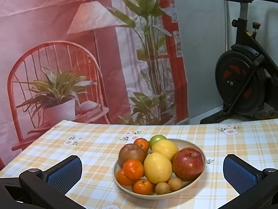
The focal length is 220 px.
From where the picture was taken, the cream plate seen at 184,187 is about 0.391 m away.
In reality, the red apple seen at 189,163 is 0.066 m wide.
